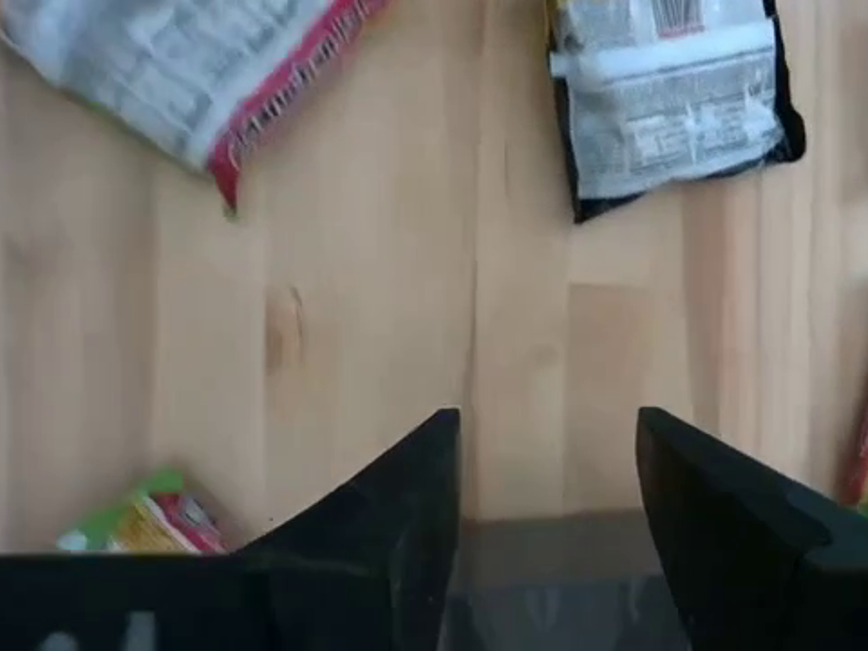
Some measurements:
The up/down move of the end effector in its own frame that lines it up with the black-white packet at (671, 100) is 0.060 m up.
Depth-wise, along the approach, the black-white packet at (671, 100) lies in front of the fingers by 0.191 m.
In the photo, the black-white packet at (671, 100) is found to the right of the gripper.
